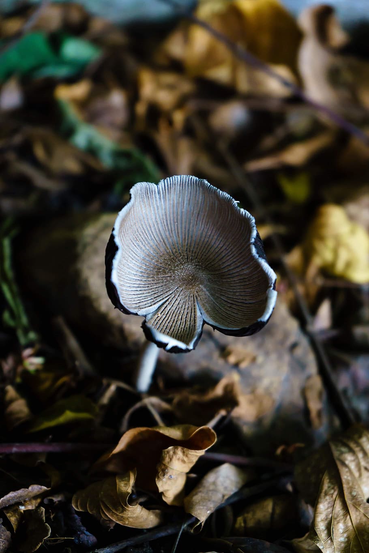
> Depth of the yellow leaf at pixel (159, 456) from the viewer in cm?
Maybe 19.5 cm.
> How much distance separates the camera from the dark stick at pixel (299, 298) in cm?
Somewhere near 25.4 cm.
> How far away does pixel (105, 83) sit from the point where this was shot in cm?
I'd estimate 29.7 cm.
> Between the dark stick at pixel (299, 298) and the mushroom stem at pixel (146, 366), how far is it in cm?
I get 7.3 cm.
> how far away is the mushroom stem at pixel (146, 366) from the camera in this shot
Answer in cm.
Looks like 20.7 cm.
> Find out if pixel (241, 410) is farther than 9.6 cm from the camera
Yep
